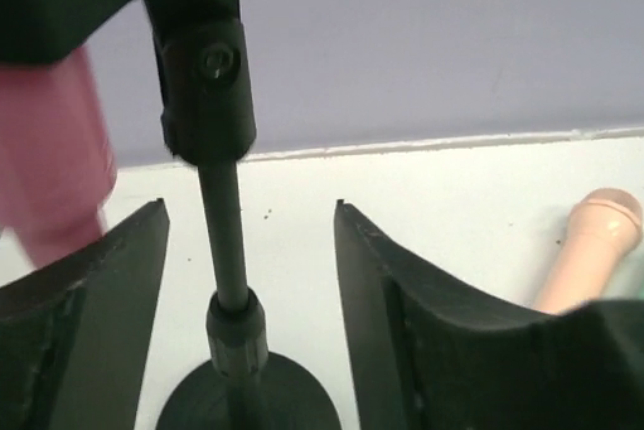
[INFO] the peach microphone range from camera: 35.7 cm.
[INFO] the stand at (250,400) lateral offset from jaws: Left by 0.4 cm.
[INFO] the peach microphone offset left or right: Right by 24.9 cm.
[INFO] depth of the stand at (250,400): 23.6 cm.
